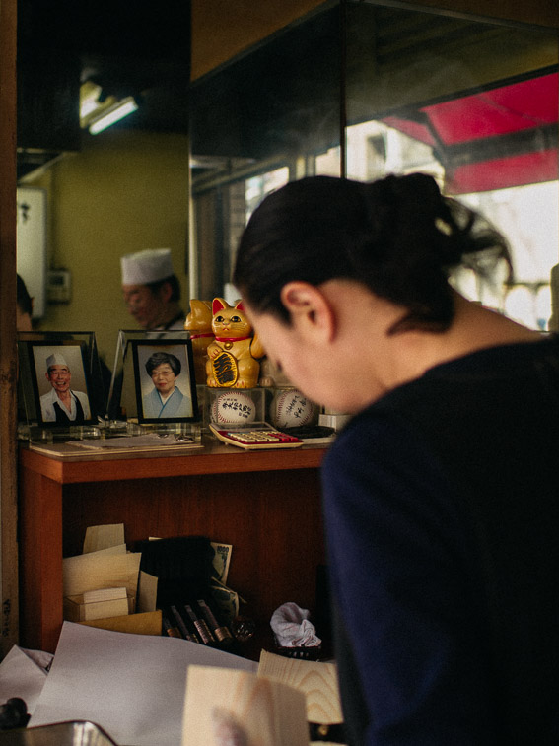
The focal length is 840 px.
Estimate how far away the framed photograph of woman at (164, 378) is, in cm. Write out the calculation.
Opposite edges: (162, 339), (169, 422)
Real size ~ 19.5 cm
Apparent size = sqrt((169 - 162)**2 + (422 - 339)**2) = 83 px
Distance = focal length * real size / apparent size = 840 * 19.5 / 83 = 197.3 cm
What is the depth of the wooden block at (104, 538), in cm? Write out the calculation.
Opposite edges: (83, 540), (124, 537)
Real size ~ 9.1 cm
Apparent size = sqrt((124 - 83)**2 + (540 - 537)**2) = 41 px
Distance = focal length * real size / apparent size = 840 * 9.1 / 41 = 186.4 cm
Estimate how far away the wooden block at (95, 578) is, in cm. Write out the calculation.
Opposite edges: (62, 578), (138, 578)
Real size ~ 16.3 cm
Apparent size = 138 - 62 = 76 px
Distance = focal length * real size / apparent size = 840 * 16.3 / 76 = 180.2 cm
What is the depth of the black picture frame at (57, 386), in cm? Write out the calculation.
Opposite edges: (62, 332), (62, 427)
Real size ~ 21.6 cm
Apparent size = 427 - 332 = 95 px
Distance = focal length * real size / apparent size = 840 * 21.6 / 95 = 191.0 cm
